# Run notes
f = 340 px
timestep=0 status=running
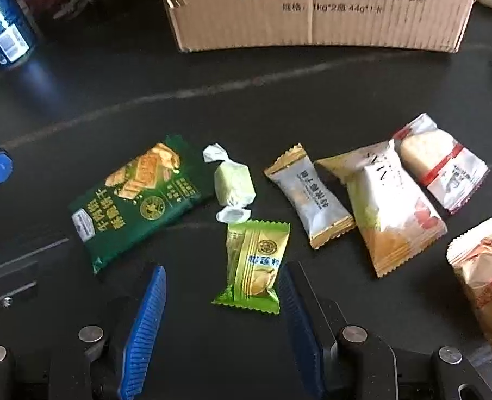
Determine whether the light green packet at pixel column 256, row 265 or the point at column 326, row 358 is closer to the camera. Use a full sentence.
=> In this photo, of the light green packet at pixel column 256, row 265 and the point at column 326, row 358, the one closer to the camera is the point at column 326, row 358.
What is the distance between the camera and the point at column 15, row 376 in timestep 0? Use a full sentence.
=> From the look of it, the point at column 15, row 376 in timestep 0 is 0.060 meters from the camera.
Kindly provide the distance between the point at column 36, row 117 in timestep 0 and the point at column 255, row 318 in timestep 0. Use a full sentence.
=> The direct distance between the point at column 36, row 117 in timestep 0 and the point at column 255, row 318 in timestep 0 works out to 0.241 meters.
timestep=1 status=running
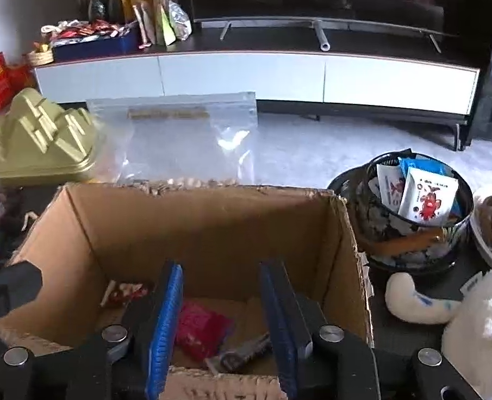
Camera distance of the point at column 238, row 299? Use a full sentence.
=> The point at column 238, row 299 appears at a camera distance of 0.341 meters.
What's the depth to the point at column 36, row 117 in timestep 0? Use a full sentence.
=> Relative to the camera, the point at column 36, row 117 in timestep 0 sits at a depth of 0.242 meters.
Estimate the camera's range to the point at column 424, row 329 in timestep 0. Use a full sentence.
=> The z-distance from the camera to the point at column 424, row 329 in timestep 0 is 0.141 meters.
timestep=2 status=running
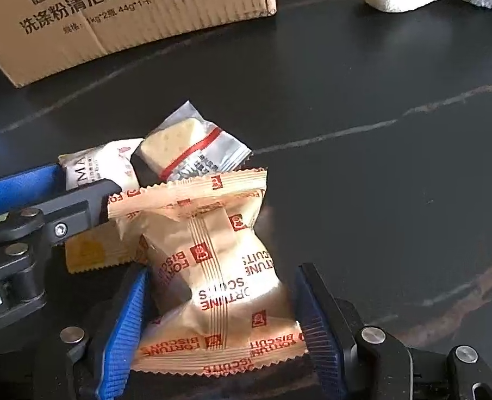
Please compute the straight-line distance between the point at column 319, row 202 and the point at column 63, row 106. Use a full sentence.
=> The distance of the point at column 319, row 202 from the point at column 63, row 106 is about 0.197 meters.
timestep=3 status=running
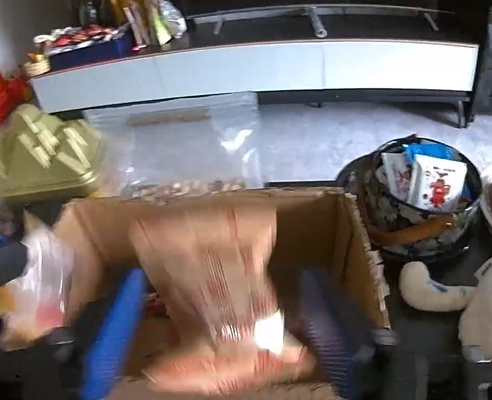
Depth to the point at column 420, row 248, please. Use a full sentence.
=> The point at column 420, row 248 sits 0.343 meters from the camera.
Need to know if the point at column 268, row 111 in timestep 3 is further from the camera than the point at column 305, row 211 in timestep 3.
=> Yep.
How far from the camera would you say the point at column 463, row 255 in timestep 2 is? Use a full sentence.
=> From the lens, the point at column 463, row 255 in timestep 2 is about 0.122 meters away.
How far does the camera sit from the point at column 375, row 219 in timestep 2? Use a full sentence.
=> The point at column 375, row 219 in timestep 2 lies at roughly 0.139 meters from the camera.
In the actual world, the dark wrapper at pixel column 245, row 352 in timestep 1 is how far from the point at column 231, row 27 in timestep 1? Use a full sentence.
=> The vector from the dark wrapper at pixel column 245, row 352 in timestep 1 to the point at column 231, row 27 in timestep 1 has a length of 1.437 meters.
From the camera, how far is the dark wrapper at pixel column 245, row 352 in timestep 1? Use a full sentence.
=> The camera sees the dark wrapper at pixel column 245, row 352 in timestep 1 at a depth of 0.287 meters.
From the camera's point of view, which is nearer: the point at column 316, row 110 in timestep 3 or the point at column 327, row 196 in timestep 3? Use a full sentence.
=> Weighing the point at column 316, row 110 in timestep 3 against the point at column 327, row 196 in timestep 3 for camera distance, the nearer is the point at column 327, row 196 in timestep 3.
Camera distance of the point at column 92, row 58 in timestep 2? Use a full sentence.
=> From the look of it, the point at column 92, row 58 in timestep 2 is 0.225 meters from the camera.
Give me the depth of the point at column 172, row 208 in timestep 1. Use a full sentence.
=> The distance from the camera to the point at column 172, row 208 in timestep 1 is 0.271 meters.
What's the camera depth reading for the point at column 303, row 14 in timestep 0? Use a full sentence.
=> Relative to the camera, the point at column 303, row 14 in timestep 0 sits at a depth of 0.208 meters.
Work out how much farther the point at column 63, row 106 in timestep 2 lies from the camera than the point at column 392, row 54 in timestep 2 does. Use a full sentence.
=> From the viewpoint, the point at column 63, row 106 in timestep 2 is farther than the point at column 392, row 54 in timestep 2 by approximately 0.040 meters.
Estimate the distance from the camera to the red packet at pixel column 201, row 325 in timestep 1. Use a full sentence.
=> The depth of the red packet at pixel column 201, row 325 in timestep 1 is 0.304 meters.
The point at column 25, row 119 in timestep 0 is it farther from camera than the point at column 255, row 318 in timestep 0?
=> Yep.
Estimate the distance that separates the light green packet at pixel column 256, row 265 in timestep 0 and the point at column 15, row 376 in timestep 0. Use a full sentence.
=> Going straight from the light green packet at pixel column 256, row 265 in timestep 0 to the point at column 15, row 376 in timestep 0 covers 0.114 meters.
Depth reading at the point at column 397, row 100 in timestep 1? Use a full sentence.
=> The estimated depth of the point at column 397, row 100 in timestep 1 from the camera is 1.195 meters.
